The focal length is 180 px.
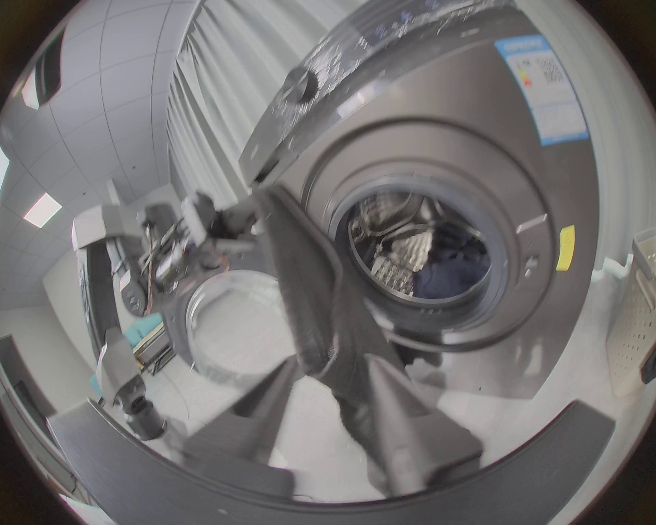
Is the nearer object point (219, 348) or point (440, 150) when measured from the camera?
point (440, 150)

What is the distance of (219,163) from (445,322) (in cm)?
154.2

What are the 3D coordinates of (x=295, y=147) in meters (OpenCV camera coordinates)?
(-0.054, -0.189, 0.260)

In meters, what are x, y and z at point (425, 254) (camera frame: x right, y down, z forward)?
(0.330, -0.024, 0.556)

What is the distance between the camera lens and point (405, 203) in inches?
19.43

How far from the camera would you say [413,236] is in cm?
55.5

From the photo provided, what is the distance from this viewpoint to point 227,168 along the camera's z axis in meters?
1.112

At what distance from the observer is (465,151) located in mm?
140

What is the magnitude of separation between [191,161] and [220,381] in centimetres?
202.9

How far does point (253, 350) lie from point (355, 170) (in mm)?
459

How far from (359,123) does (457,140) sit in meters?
0.115

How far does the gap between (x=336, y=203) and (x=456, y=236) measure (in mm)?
403

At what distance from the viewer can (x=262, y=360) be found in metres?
0.421

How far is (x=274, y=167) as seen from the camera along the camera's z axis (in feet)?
1.057

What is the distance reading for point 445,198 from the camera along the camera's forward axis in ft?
0.595

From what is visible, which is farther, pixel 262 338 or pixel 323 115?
pixel 262 338

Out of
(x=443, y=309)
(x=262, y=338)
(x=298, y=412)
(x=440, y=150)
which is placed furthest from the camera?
(x=298, y=412)

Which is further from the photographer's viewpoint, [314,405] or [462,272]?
[314,405]

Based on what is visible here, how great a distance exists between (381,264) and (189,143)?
201.0 cm

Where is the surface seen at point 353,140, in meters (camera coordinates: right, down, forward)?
(0.034, -0.162, 0.209)

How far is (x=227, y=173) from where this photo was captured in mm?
1119

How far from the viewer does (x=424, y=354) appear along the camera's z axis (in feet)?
1.226

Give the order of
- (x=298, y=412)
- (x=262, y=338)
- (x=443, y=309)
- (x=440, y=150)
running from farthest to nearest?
(x=298, y=412) > (x=262, y=338) > (x=443, y=309) > (x=440, y=150)
